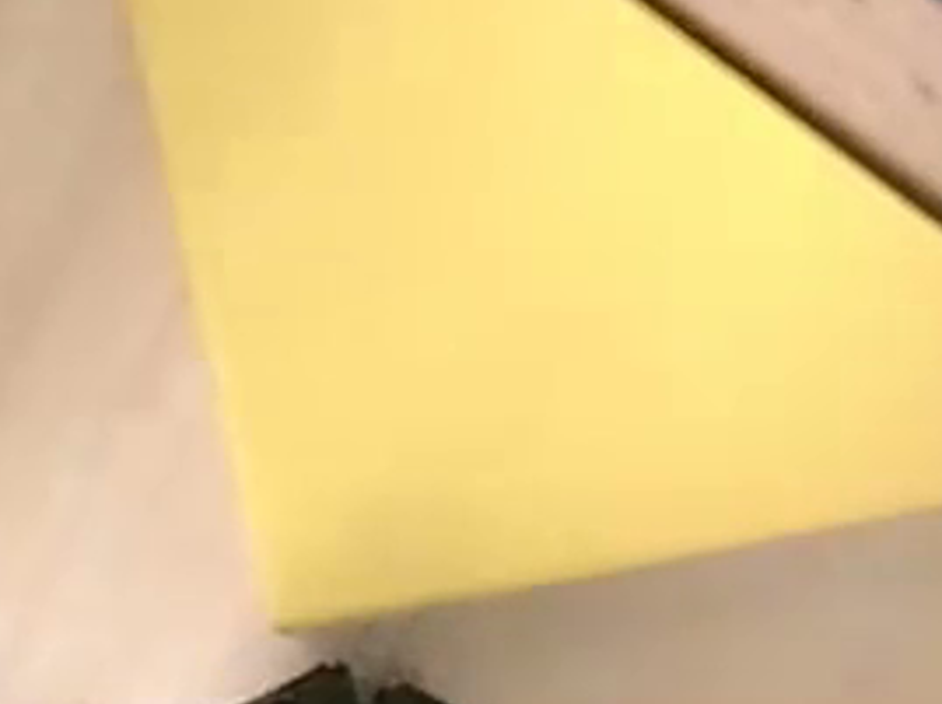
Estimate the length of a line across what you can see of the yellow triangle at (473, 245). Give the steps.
Physical size ≈ 4.6 cm
Edges: (253, 539), (649, 12)
Size in pixels = √((649 - 253)² + (539 - 12)²) = 659 px
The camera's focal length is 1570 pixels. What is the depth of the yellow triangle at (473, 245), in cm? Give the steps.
Depth = focal length · physical size / size in pixels = 1570 · 4.6 / 659 = 11.0 cm
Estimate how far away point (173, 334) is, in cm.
11.6
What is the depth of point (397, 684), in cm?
12.2
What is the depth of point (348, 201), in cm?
10.9
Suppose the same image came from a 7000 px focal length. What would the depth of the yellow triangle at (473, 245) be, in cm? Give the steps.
Depth = focal length · physical size / size in pixels = 7000 · 4.6 / 659 = 48.9 cm
